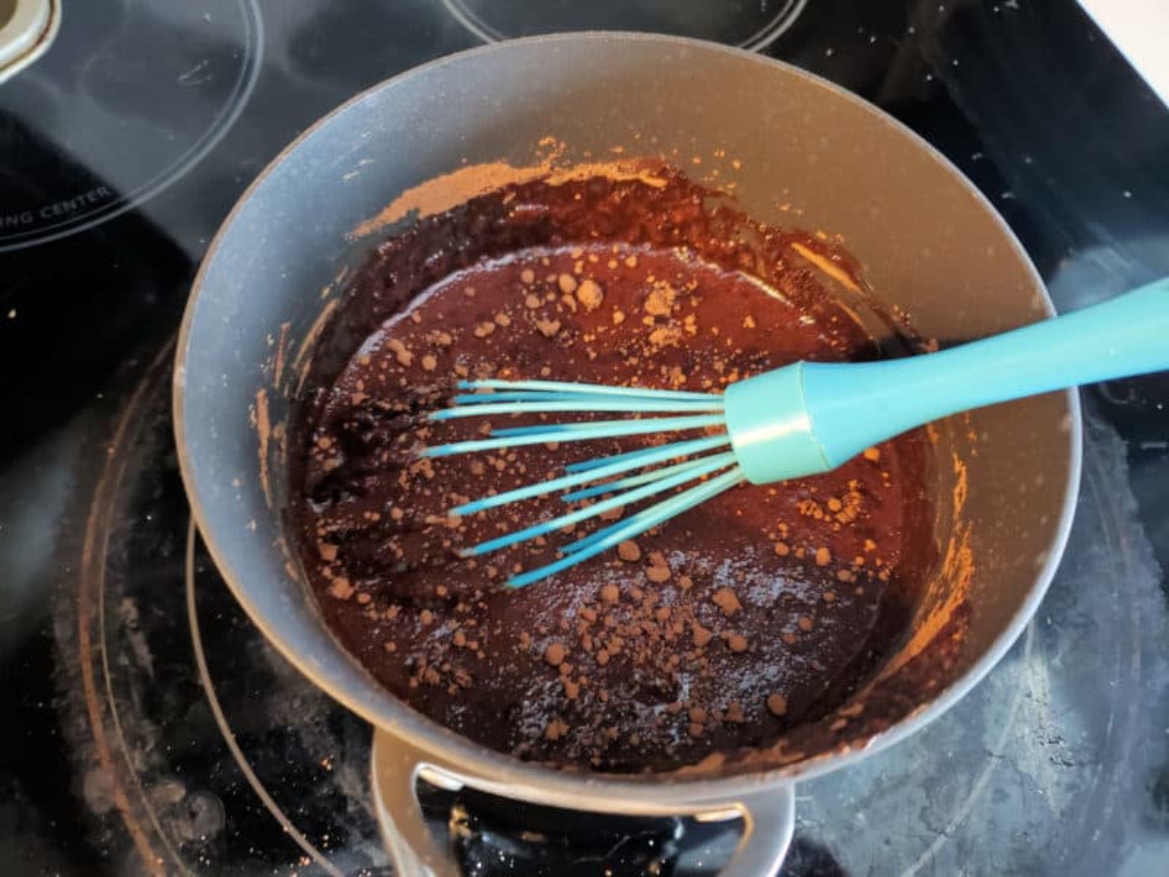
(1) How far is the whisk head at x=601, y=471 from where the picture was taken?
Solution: Close to 306 millimetres.
